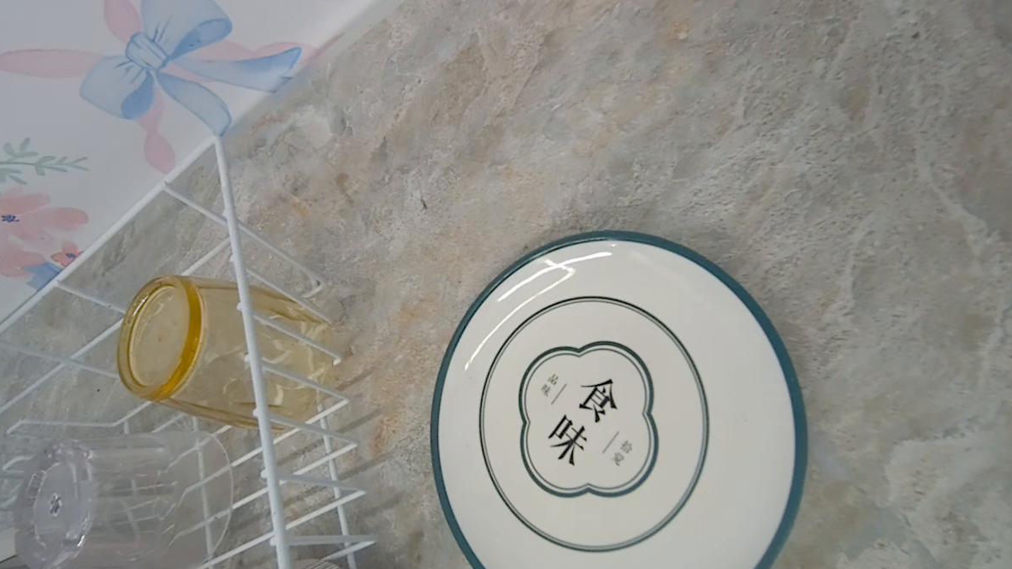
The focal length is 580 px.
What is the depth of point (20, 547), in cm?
32.0
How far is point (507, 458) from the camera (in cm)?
30.5
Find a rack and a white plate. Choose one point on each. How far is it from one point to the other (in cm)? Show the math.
Rack: pixel (57, 385), depth ≈ 55.8 cm
White plate: pixel (616, 406), depth ≈ 28.3 cm
Gap in the image plane ≈ 47.2 cm
Depth gap = 55.8 − 28.3 = 27.5 cm
Total distance = √(gap in the image plane² + depth gap²) = √(47.2² + 27.5²) = 54.6 cm
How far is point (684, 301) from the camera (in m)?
0.27
